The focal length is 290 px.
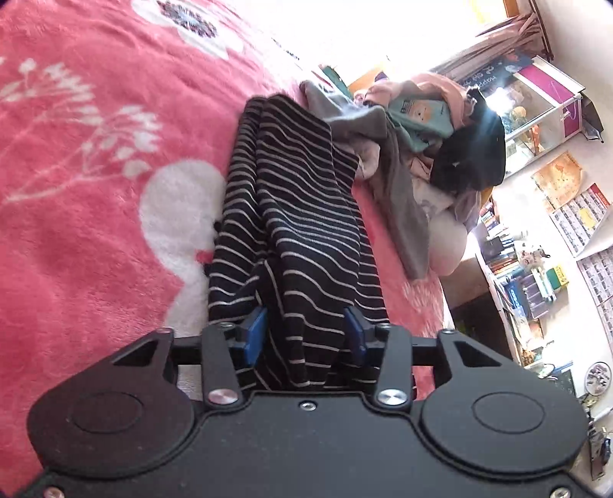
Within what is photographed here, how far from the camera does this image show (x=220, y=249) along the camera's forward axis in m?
0.171

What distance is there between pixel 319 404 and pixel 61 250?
0.427ft

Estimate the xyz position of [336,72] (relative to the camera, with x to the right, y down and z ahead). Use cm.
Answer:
(34.0, -208.4, 291.3)

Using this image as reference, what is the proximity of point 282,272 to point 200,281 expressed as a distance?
5.0 centimetres

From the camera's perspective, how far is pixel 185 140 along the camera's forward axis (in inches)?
7.71

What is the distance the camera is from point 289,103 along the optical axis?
260mm

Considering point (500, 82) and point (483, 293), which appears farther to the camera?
point (500, 82)

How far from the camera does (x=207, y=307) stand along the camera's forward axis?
15.6cm

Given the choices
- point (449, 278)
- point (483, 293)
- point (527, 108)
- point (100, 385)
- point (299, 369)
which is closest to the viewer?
point (100, 385)

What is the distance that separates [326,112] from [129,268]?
42.5cm

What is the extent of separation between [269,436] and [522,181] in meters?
2.254

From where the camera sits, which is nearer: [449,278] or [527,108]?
[449,278]

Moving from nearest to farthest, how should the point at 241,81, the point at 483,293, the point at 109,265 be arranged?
the point at 109,265
the point at 241,81
the point at 483,293

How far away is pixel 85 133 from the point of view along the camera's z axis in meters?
0.126

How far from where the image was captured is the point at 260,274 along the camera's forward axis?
164 millimetres

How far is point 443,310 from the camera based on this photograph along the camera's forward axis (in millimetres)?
598

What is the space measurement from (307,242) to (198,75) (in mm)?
225

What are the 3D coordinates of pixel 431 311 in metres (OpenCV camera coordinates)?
(0.236, 0.120, 0.499)

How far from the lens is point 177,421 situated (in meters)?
0.049

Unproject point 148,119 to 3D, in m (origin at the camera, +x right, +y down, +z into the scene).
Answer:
(-0.118, -0.095, 0.172)

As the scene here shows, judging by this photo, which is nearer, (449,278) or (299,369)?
(299,369)

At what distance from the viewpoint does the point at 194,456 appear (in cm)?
4.2

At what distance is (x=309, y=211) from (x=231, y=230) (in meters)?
0.075
